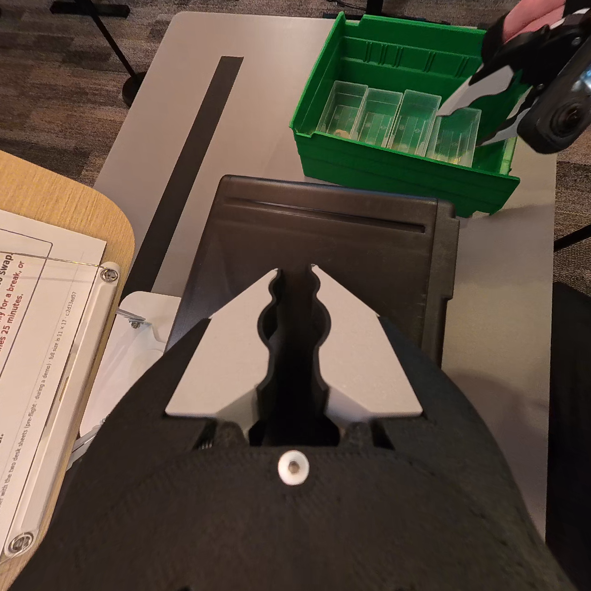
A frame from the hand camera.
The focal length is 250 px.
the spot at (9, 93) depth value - 152.3 cm
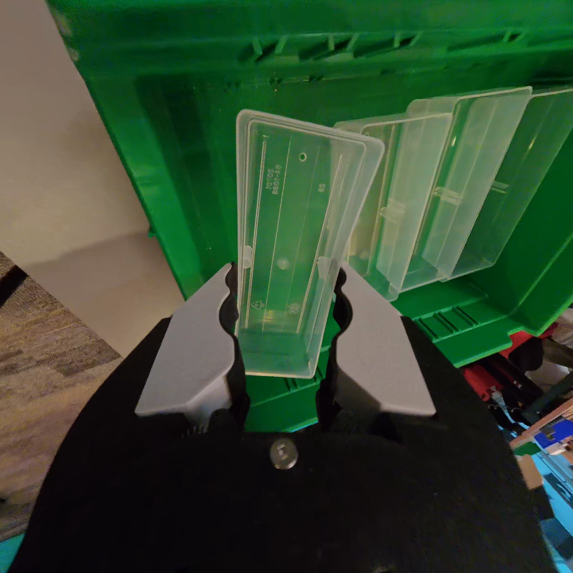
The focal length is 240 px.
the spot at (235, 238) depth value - 18.1 cm
